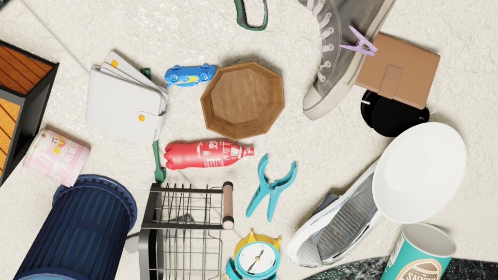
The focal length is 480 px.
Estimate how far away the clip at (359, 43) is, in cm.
60.8
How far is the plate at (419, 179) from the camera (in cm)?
77.5
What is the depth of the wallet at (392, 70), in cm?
69.3
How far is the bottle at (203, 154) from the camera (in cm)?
75.6
